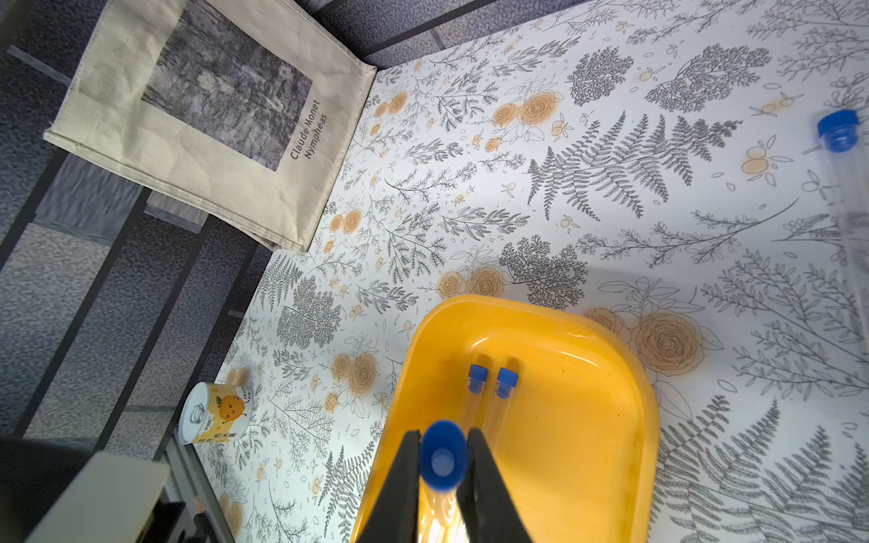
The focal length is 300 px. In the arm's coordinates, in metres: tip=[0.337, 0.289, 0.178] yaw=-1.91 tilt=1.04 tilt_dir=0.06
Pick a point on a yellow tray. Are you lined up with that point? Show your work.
Yellow tray: at (577, 445)
Where the gripper would land if it went straight down: (440, 447)
Error right in the picture: about 0.006 m
Error up in the picture: about -0.003 m
Picture right, in the arm's axes = (cos(yaw), sin(yaw)) = (cos(-1.91), sin(-1.91)) = (-0.333, -0.943)
Picture up, in the arm's axes = (-sin(yaw), cos(yaw)) = (0.943, -0.333)
Move = error right * picture right + error up * picture up = 0.006 * (-0.333, -0.943) + (-0.003) * (0.943, -0.333) = (-0.005, -0.005) m
New position = tip + move = (0.337, 0.289) + (-0.005, -0.005) = (0.332, 0.284) m
Distance to move = sqrt((-0.005)^2 + (-0.005)^2) = 0.007 m
Lined up (within 0.02 m)? 0.007 < 0.02, so yes
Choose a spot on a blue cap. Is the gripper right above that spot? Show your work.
Blue cap: at (441, 445)
Where the gripper would land if it went straight down: (440, 447)
Error right in the picture: about 0.005 m
Error up in the picture: about 0.001 m
Picture right, in the arm's axes = (cos(yaw), sin(yaw)) = (cos(-1.91), sin(-1.91)) = (-0.333, -0.943)
Picture up, in the arm's axes = (-sin(yaw), cos(yaw)) = (0.943, -0.333)
Move = error right * picture right + error up * picture up = 0.005 * (-0.333, -0.943) + 0.001 * (0.943, -0.333) = (-0.001, -0.005) m
New position = tip + move = (0.337, 0.289) + (-0.001, -0.005) = (0.336, 0.284) m
Distance to move = sqrt((-0.001)^2 + (-0.005)^2) = 0.005 m
Lined up (within 0.02 m)? 0.005 < 0.02, so yes
